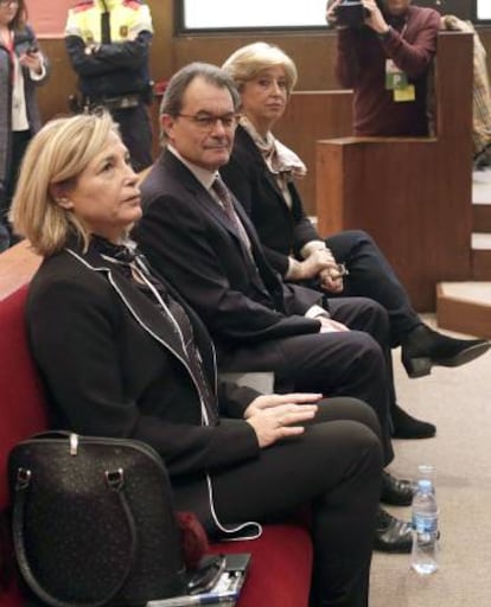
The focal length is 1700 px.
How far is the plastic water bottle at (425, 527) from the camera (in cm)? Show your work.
Endpoints: (425, 479), (425, 575)
Real size ≈ 24.0 cm
Size in the image = 575 - 479 = 96 px
Depth = focal length * real size / size in the image = 1700 * 24.0 / 96 = 425.0 cm
